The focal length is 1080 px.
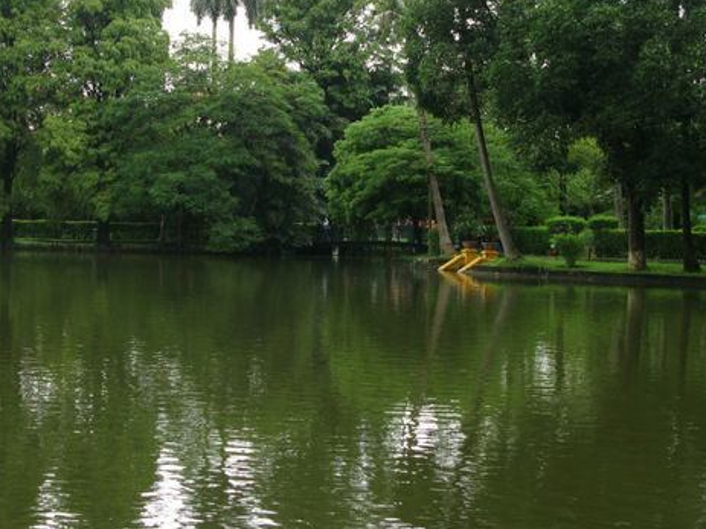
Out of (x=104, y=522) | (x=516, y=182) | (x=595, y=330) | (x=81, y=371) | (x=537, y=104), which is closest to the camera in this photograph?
(x=104, y=522)

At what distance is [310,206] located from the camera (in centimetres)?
4766

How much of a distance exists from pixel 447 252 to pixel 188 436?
32.4 metres

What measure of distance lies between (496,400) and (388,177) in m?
31.3

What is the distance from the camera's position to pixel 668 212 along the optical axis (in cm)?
4326

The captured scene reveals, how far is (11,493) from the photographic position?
6629mm

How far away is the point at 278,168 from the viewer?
4609 centimetres

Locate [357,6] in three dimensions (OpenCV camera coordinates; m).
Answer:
(0.20, -11.10, 45.69)

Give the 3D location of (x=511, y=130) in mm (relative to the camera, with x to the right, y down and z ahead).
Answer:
(4918, -4165, 33119)

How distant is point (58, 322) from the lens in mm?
16206

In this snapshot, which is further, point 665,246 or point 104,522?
point 665,246

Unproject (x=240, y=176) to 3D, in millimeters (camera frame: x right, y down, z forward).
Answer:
(-4822, -3789, 45803)

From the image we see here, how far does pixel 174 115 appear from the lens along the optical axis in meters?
46.2

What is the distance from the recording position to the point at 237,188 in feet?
152

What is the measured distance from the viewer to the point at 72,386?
34.0 feet

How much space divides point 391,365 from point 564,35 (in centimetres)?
1637

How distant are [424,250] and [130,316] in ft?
101

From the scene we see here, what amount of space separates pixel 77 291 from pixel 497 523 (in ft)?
59.2

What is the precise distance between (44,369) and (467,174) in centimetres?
3158

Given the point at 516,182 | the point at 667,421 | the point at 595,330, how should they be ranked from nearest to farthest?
1. the point at 667,421
2. the point at 595,330
3. the point at 516,182

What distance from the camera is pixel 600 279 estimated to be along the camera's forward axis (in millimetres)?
30247

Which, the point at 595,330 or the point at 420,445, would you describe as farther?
the point at 595,330

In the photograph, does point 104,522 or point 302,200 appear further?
point 302,200
